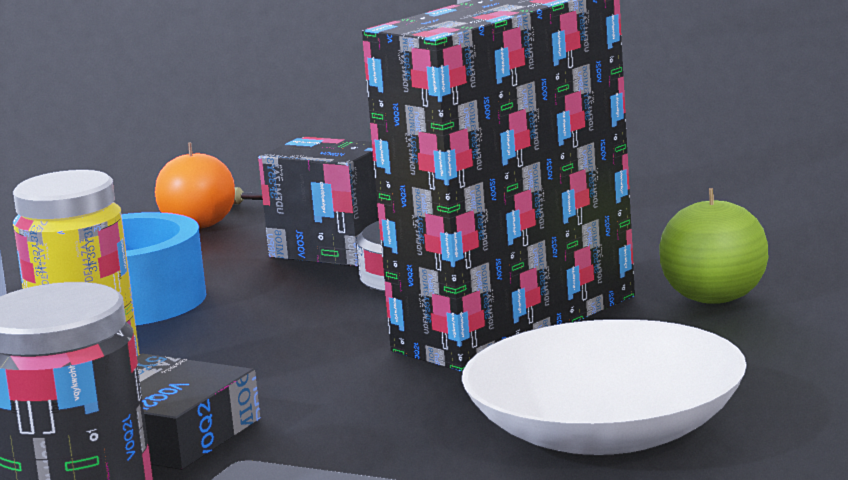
the spot at pixel (775, 3)–the bowl at pixel (604, 384) distance: 1.09 m
depth order the bowl at pixel (604, 384) vs the spot at pixel (325, 125) - farther: the spot at pixel (325, 125)
distance from camera to the spot at pixel (30, 36): 2.36 m
farther one between the spot at pixel (511, 148) and the box at pixel (318, 199): the box at pixel (318, 199)
